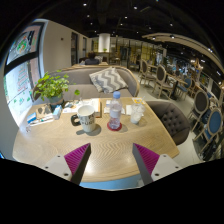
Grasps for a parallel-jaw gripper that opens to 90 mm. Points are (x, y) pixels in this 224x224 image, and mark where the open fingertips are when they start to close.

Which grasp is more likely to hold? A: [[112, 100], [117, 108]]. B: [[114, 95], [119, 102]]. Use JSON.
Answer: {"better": "B", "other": "finger_hits_object"}

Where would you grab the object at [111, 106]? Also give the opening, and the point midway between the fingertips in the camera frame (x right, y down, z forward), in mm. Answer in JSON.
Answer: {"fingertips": [[109, 97], [123, 100]], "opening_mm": 68, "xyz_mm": [17, -56, 394]}

